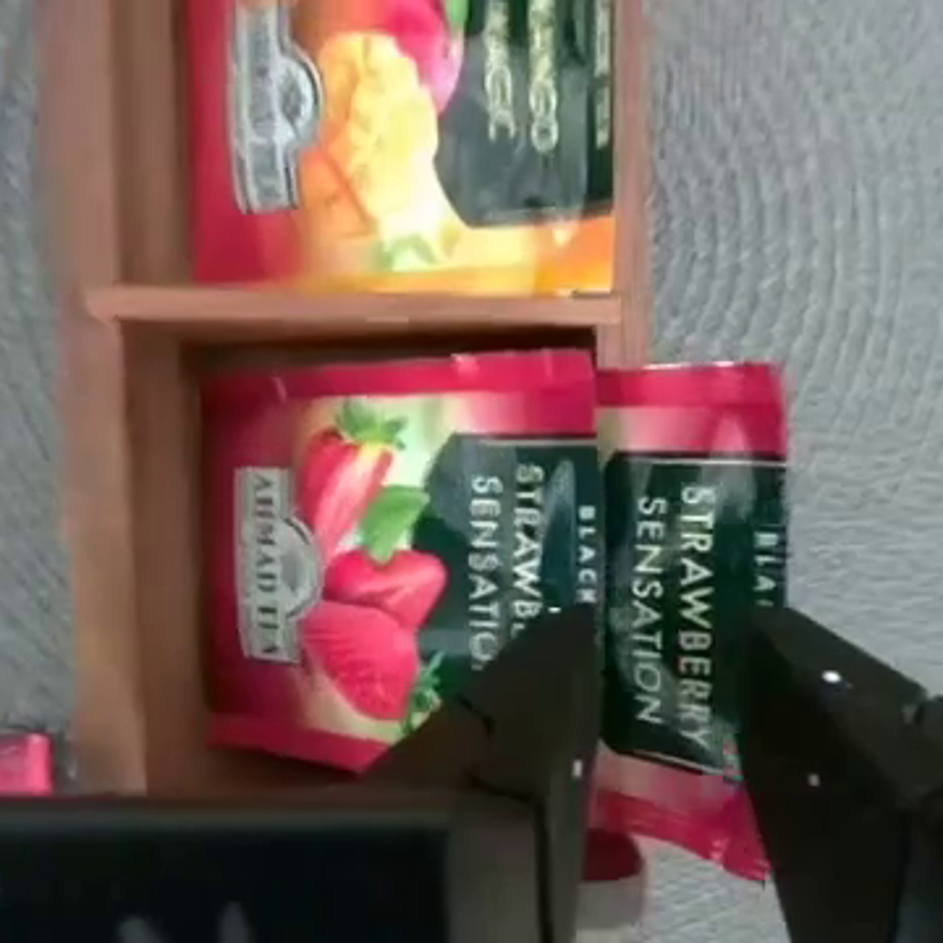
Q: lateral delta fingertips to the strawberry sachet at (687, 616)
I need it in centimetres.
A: 0.3 centimetres right.
